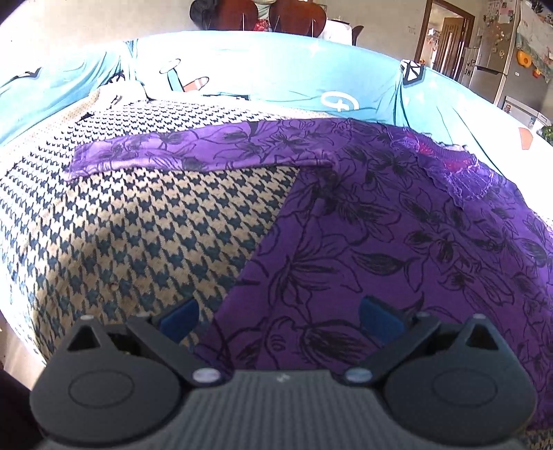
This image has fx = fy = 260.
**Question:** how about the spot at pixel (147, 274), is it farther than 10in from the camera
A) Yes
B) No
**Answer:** B

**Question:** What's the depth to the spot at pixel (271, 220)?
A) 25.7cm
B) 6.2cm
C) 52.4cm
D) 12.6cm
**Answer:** A

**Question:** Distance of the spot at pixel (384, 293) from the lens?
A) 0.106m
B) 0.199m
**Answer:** B

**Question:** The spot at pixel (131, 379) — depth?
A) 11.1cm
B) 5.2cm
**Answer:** B

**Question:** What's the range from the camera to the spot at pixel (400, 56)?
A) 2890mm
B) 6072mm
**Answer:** A

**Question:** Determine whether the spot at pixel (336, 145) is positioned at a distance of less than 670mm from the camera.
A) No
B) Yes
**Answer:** B

